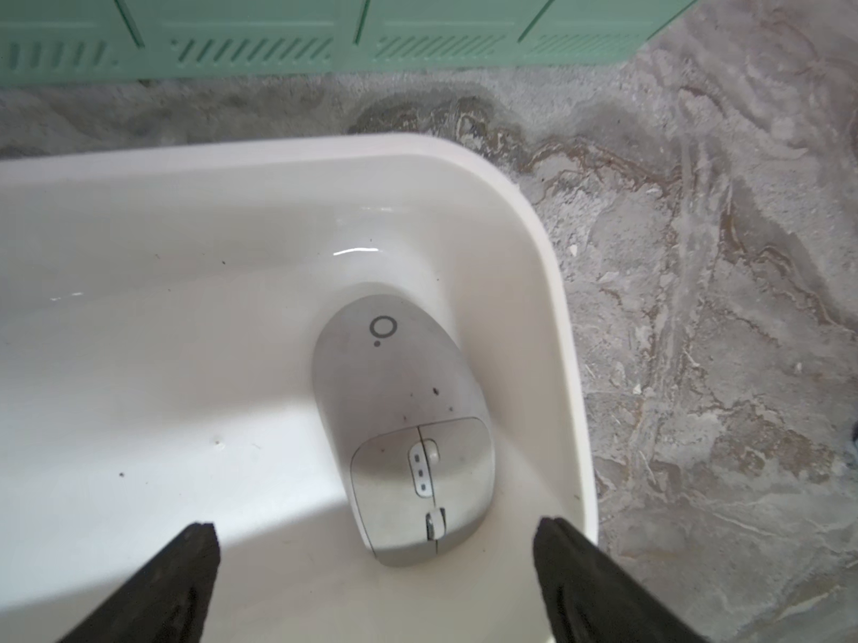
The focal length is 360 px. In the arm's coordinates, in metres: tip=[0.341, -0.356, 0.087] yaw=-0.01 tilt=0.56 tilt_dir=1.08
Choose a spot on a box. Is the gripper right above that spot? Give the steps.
Box: pixel (555, 290)
Where the gripper would land: (351, 486)
Error right in the image ≈ 0.056 m
Error up in the image ≈ 0.062 m
Image right, in the arm's axes = (cos(yaw), sin(yaw)) = (cos(-0.01), sin(-0.01)) = (1.000, -0.010)
Image up, in the arm's axes = (-sin(yaw), cos(yaw)) = (0.010, 1.000)
Move = error right × image right + error up × image up = 0.056 × (1.000, -0.010) + 0.062 × (0.010, 1.000) = (0.057, 0.061) m
Goal = tip + move = (0.341, -0.356) + (0.057, 0.061) = (0.398, -0.295) m
Length of the move = √(0.057² + 0.061²) = 0.083 m
Lined up (within 0.02 m)? 0.083 ≥ 0.02, so no
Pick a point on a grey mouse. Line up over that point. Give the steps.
Grey mouse: pixel (405, 424)
Where the gripper would land: (351, 486)
Error right in the image ≈ 0.019 m
Error up in the image ≈ 0.019 m
Image right, in the arm's axes = (cos(yaw), sin(yaw)) = (cos(-0.01), sin(-0.01)) = (1.000, -0.010)
Image up, in the arm's axes = (-sin(yaw), cos(yaw)) = (0.010, 1.000)
Move = error right × image right + error up × image up = 0.019 × (1.000, -0.010) + 0.019 × (0.010, 1.000) = (0.019, 0.019) m
Goal = tip + move = (0.341, -0.356) + (0.019, 0.019) = (0.360, -0.337) m
Length of the move = √(0.019² + 0.019²) = 0.027 m
Already lined up (within 0.02 m)? 0.027 ≥ 0.02, so no
